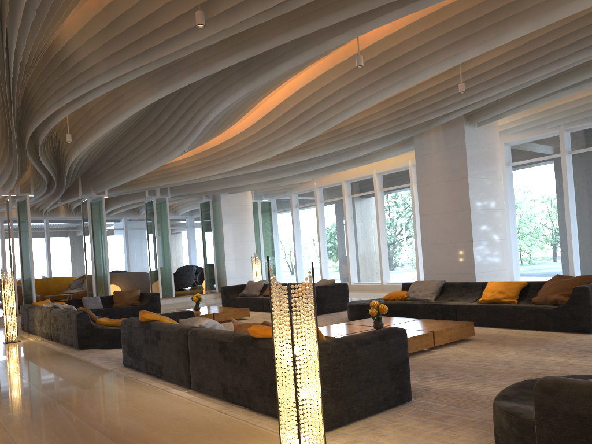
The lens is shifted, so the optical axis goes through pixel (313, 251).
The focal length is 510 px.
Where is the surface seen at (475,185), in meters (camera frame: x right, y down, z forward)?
(3.18, -1.30, 10.09)

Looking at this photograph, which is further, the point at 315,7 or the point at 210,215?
the point at 210,215

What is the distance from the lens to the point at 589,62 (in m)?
7.37

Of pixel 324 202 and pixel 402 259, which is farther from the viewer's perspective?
pixel 324 202

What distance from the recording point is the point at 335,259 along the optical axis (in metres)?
17.0

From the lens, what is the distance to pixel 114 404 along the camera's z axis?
4.51 metres

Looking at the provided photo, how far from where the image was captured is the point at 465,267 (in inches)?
397

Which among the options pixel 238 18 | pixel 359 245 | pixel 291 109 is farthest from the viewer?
pixel 359 245

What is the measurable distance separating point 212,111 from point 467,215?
519cm

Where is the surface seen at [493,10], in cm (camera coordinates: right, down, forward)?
(199, -267, 567)

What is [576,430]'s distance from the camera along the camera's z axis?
2023 mm

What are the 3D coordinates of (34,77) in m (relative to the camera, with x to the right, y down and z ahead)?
(-3.93, -2.46, 7.22)

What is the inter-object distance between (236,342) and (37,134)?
7.12m

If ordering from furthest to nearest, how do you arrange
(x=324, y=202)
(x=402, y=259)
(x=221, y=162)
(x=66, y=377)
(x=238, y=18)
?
(x=324, y=202), (x=402, y=259), (x=221, y=162), (x=66, y=377), (x=238, y=18)

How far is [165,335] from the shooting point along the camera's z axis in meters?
5.13

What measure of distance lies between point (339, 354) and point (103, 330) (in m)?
5.36

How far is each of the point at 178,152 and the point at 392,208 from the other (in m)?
6.72

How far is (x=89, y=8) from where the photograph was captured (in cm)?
557

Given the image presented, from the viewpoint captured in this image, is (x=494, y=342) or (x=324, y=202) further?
(x=324, y=202)

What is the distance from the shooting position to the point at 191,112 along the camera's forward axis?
28.2ft

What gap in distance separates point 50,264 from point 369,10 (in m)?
19.3

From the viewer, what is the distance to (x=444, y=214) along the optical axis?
10397 mm

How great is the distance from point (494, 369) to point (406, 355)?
1345 mm
